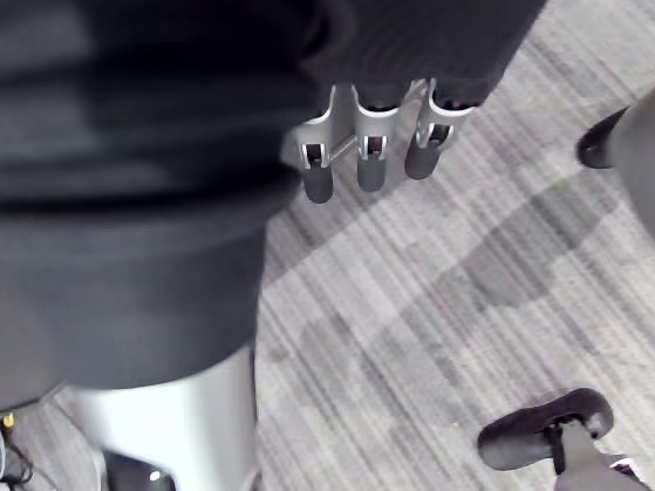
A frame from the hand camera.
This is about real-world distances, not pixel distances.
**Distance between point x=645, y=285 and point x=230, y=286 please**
0.641 m

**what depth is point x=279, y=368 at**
0.676 m

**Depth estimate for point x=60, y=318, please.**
0.072 m

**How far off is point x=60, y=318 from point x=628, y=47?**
0.750 m

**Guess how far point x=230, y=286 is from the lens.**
0.079 m

